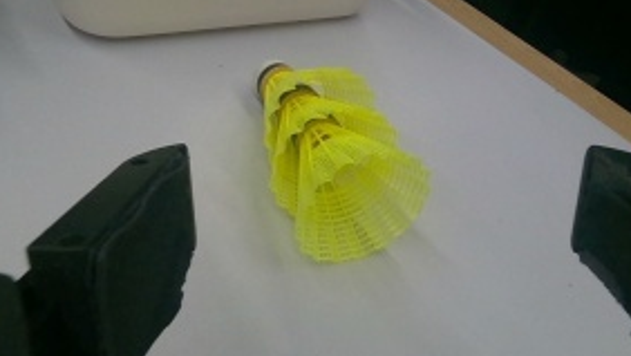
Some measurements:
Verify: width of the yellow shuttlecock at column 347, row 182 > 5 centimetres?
Yes.

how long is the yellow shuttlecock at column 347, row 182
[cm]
About 10.3 centimetres.

